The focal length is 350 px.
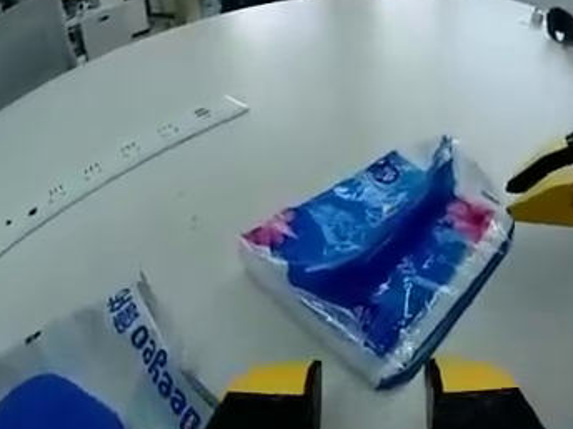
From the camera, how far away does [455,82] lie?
0.365 m

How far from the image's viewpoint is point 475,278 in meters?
0.162

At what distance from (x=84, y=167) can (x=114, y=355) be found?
22.6 centimetres

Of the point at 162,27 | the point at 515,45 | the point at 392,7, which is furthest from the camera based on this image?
the point at 162,27

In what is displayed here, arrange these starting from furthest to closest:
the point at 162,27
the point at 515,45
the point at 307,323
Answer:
the point at 162,27, the point at 515,45, the point at 307,323

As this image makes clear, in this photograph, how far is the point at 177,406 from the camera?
0.413 feet

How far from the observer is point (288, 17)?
0.691 m

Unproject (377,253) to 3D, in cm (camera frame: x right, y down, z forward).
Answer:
(4.2, 1.8, 15.9)

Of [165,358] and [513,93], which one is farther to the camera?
[513,93]

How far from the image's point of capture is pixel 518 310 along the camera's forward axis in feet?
0.488

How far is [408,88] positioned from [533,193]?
9.68 inches

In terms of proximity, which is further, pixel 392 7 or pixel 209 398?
pixel 392 7

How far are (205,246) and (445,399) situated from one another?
0.535 ft

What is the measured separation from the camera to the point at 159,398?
0.132m

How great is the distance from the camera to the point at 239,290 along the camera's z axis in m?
0.185

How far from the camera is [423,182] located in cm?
18.6

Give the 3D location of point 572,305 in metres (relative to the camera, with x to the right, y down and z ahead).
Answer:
(0.154, 0.052, 0.142)

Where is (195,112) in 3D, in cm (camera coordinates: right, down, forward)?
(-9.9, -10.6, 35.5)

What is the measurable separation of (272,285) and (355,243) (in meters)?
0.044

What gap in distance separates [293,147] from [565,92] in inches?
15.31

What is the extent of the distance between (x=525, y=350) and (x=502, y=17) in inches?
38.36

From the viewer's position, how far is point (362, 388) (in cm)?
13.7

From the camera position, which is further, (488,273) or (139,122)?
(139,122)
